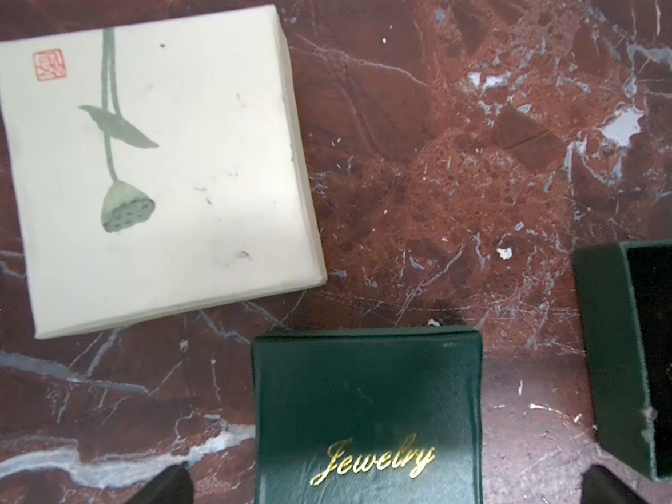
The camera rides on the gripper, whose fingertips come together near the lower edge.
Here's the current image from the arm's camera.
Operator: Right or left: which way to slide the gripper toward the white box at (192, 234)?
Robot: left
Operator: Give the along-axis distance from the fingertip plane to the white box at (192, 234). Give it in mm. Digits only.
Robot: 51
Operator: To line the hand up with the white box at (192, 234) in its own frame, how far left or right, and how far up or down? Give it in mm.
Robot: left by 62, then up by 43
